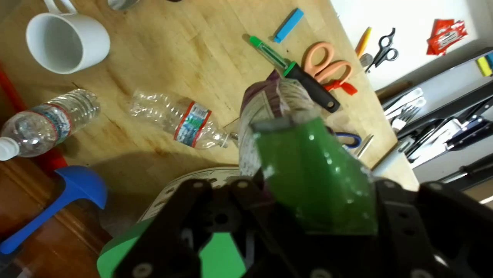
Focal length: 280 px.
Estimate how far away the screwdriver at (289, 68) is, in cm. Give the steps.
Actual size ≈ 19.2 cm
Endpoints: (251, 36), (337, 110)
Size in the image = √((337 - 251)² + (110 - 36)²) = 113 px
Depth = focal length × actual size / size in the image = 280 × 19.2 / 113 = 47.6 cm
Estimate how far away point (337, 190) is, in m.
0.10
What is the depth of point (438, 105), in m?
0.71
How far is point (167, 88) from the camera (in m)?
0.52
